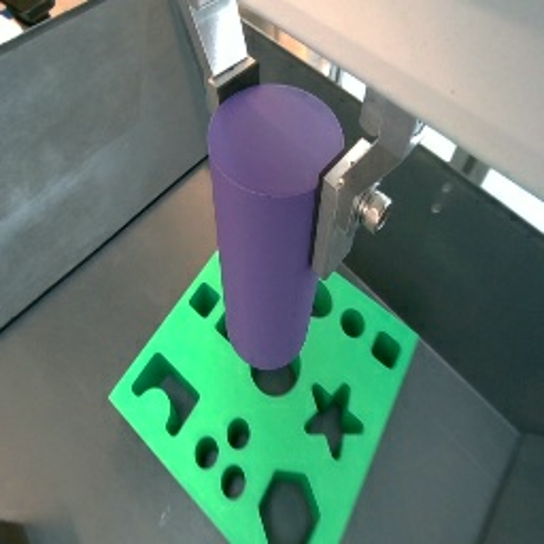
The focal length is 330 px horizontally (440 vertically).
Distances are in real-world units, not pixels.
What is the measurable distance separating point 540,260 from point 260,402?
0.273 m

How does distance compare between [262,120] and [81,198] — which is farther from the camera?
[81,198]

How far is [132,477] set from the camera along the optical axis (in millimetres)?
339

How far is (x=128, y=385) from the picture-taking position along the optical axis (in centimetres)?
32.9

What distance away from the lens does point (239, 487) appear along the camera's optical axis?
0.334 m

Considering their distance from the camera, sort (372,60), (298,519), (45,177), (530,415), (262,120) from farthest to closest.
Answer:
(45,177) → (530,415) → (298,519) → (262,120) → (372,60)

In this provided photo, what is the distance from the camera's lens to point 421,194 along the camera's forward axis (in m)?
0.350

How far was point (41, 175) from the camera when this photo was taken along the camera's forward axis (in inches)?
16.49

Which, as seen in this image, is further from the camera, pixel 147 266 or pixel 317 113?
pixel 147 266

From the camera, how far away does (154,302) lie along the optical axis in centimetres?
42.4

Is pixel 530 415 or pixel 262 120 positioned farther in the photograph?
pixel 530 415

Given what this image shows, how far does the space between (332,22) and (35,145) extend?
1.517ft

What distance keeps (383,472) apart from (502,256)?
20.0 cm

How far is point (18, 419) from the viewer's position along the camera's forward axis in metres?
0.362

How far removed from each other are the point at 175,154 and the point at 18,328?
271 mm

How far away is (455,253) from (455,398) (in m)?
0.128

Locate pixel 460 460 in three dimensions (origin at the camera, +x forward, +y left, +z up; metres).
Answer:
(0.348, -0.206, -0.150)

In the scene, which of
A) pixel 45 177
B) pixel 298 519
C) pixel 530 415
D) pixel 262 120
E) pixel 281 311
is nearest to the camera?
pixel 262 120

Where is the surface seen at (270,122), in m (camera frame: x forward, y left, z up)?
(0.127, -0.002, 0.043)

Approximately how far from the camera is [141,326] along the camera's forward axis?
41.0cm

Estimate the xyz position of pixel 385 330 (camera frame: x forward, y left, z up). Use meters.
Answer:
(0.356, -0.129, -0.047)

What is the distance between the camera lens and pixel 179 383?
14.84 inches

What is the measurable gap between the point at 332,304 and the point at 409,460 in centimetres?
14.6
